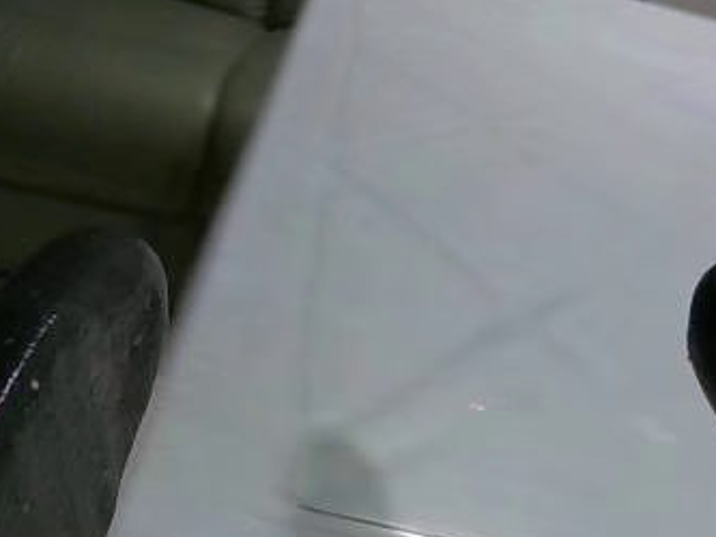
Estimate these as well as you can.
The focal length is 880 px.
Determine the distance from the point at (428,63) to the point at (637,533). Use cm. Leave out the unit. -> 34.3
Which is the more distant of the point at (637,533) and the point at (428,63)? -> point at (428,63)
Calculate the distance from the point at (330,381) to the point at (9,407). Use cm. Leave out the unit. -> 16.9
From the camera's point of view, which is nearer: the point at (536,314) or the point at (9,407)? -> point at (9,407)
